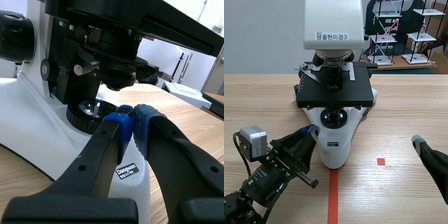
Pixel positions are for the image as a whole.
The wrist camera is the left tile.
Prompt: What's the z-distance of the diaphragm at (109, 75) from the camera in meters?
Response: 0.161 metres

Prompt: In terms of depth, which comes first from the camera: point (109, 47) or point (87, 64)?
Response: Point (87, 64)

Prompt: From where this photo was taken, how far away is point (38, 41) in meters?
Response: 0.212 metres

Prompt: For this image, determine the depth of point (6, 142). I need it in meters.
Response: 0.203 metres

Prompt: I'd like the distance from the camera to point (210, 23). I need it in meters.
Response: 2.259 metres

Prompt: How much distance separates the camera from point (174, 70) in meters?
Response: 2.468 metres

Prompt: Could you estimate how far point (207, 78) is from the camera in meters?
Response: 2.475 metres

